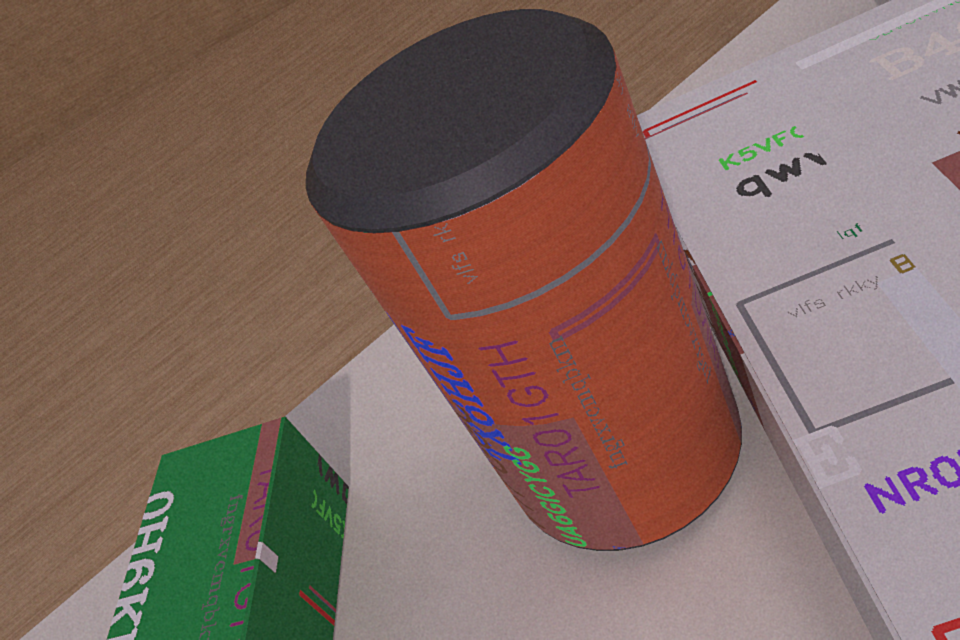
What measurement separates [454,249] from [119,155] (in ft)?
9.998

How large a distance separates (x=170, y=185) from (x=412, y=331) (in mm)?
2594

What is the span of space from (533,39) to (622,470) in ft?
0.315

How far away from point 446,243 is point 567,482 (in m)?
0.076

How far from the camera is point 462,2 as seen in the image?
262.9 cm

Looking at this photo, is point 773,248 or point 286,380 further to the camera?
point 286,380

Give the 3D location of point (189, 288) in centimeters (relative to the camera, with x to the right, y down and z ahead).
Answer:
(-70.0, -7.6, 213.0)

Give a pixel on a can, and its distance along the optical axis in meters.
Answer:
[536, 271], 0.160 meters

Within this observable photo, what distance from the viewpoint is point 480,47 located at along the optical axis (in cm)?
17.9

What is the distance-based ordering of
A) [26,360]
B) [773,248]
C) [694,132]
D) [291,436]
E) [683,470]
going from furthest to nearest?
1. [26,360]
2. [694,132]
3. [291,436]
4. [773,248]
5. [683,470]

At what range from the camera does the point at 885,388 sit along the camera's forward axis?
19.1 cm

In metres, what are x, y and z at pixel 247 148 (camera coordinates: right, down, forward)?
(-0.669, -0.494, 2.542)

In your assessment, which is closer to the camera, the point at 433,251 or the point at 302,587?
the point at 433,251

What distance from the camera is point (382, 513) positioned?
0.886 feet

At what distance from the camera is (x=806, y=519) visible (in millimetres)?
214

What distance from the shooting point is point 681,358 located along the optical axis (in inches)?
7.60

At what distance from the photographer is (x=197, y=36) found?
10.559 ft

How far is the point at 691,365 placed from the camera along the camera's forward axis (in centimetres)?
19.7
